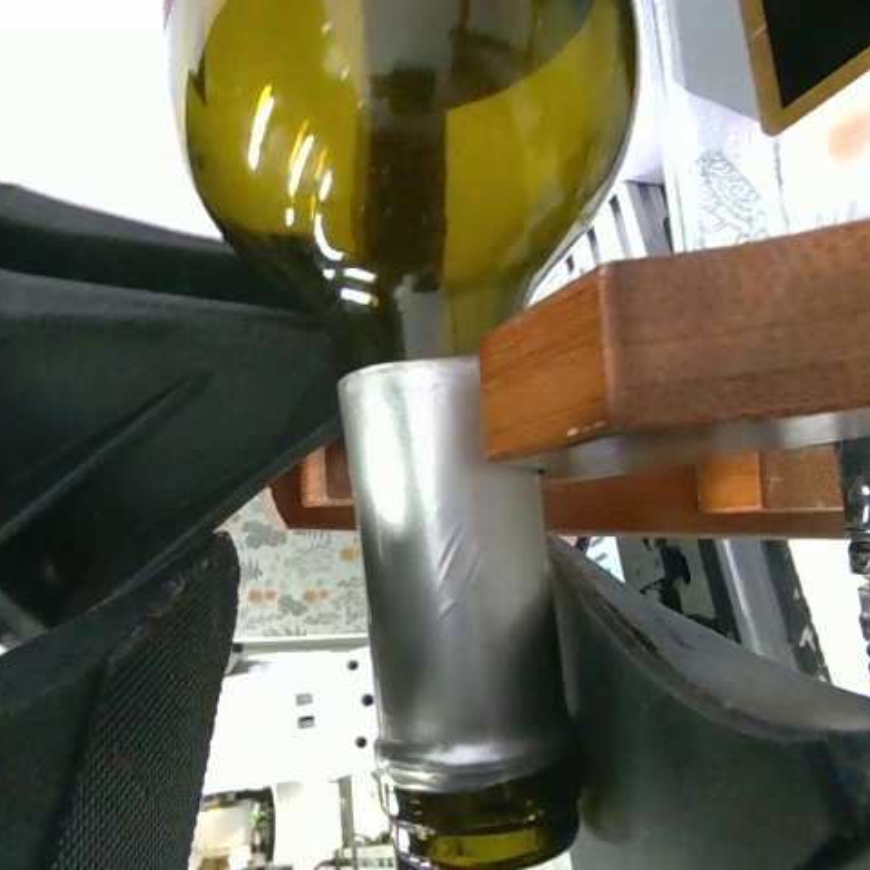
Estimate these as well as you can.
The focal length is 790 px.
> Left or right of the gripper: the black-and-gold label located at (818, 40)?
[A] right
[B] left
[A] right
> The black-and-gold label located at (818, 40): still ahead of the fingertips after they advance 5 in in the direction they face?
[A] Yes
[B] No
[B] No
> How far forward, along the gripper's axis, is the bottle located at (408, 125) from the tips of the jaws?
[A] 0.9 in
[B] 0.5 in
[B] 0.5 in
